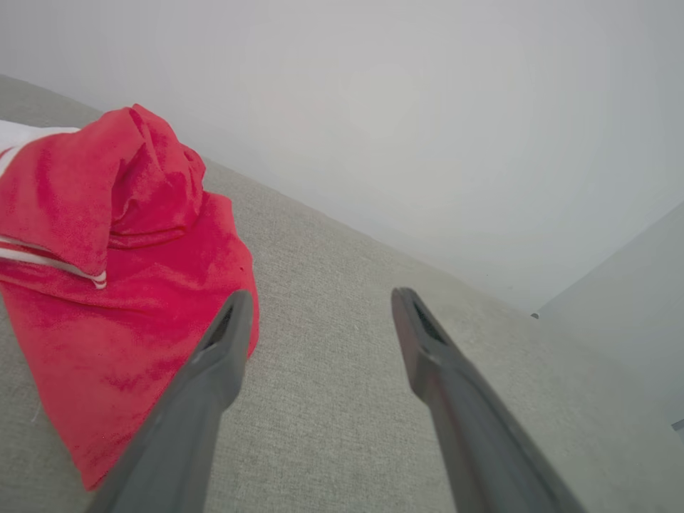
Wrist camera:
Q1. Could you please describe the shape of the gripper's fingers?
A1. They are long and narrow with rounded tips.

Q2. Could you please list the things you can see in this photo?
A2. I can see a crumpled red cloth with white stripes, a grey surface, a pale wall and two dark gripper fingers.

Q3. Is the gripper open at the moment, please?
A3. Yes, it's open.

Q4. Need to know if the spot at [425, 95] is further from the camera than the garment at [104, 263].
A4. yes

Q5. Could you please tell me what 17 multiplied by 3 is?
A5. It's 51.

